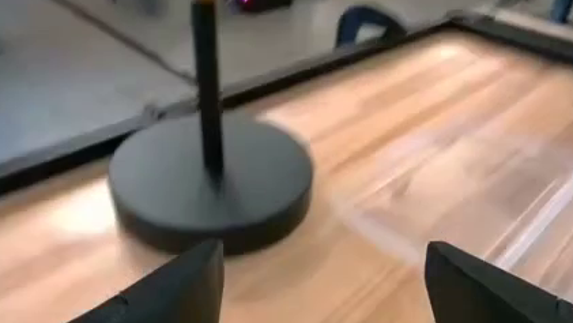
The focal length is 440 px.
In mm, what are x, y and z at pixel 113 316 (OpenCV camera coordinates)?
(-27, 24, 67)

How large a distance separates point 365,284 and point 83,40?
303.8cm

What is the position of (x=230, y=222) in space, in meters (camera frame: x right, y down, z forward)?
(-0.036, 0.040, 0.285)

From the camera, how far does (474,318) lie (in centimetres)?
8.1

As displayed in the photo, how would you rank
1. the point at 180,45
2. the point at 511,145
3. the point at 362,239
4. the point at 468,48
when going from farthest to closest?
the point at 180,45
the point at 468,48
the point at 511,145
the point at 362,239

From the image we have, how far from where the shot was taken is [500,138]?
438 mm

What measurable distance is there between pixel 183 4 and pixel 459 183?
11.497 feet

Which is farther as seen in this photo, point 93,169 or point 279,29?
point 279,29

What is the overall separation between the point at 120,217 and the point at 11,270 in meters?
0.073

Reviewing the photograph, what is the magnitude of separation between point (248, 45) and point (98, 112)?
1010 millimetres

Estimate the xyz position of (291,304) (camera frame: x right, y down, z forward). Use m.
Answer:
(0.003, 0.087, 0.264)

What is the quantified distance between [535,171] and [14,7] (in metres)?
3.829

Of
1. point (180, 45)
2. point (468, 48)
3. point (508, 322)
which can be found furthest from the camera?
point (180, 45)

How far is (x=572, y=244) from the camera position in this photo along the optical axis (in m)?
0.314

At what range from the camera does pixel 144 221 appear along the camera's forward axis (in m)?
0.284

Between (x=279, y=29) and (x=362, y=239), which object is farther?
(x=279, y=29)

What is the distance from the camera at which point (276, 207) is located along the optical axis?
0.982 feet

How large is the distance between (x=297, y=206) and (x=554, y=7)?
4.909 feet

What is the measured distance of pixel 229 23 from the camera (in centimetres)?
305.8

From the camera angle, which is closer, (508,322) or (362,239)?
(508,322)

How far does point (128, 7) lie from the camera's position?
340.9 cm

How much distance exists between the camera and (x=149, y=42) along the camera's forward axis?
2.854 metres

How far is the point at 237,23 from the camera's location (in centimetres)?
306.4
